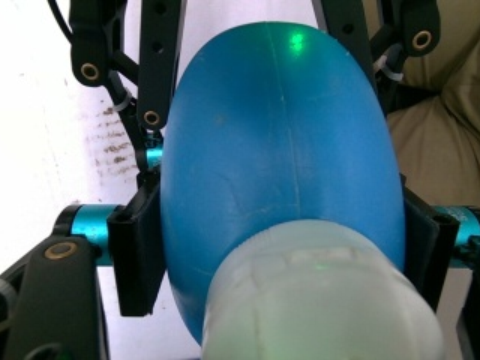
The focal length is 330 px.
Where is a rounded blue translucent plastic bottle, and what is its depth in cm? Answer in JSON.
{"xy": [279, 156], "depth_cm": 6.6}
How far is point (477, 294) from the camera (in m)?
0.07
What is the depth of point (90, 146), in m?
0.30
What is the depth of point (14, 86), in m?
0.29
